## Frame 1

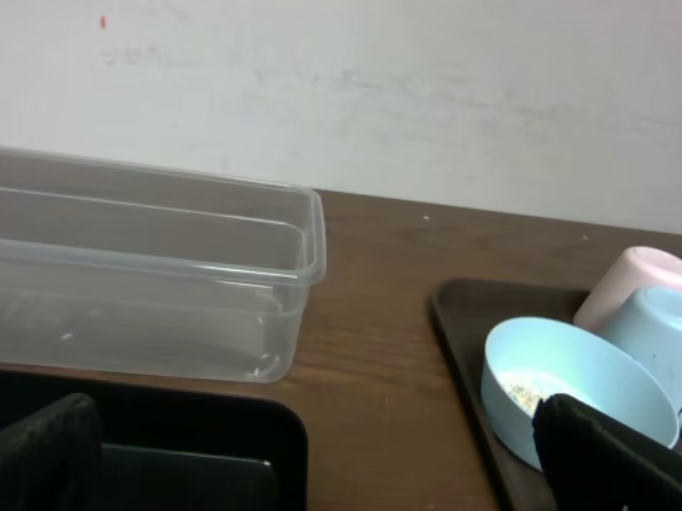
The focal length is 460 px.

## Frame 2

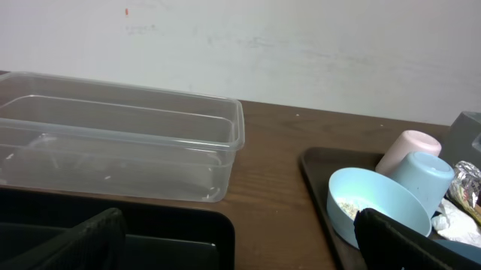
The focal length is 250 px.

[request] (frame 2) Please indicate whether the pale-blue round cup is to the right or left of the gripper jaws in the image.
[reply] Right
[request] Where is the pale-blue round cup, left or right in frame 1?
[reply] Right
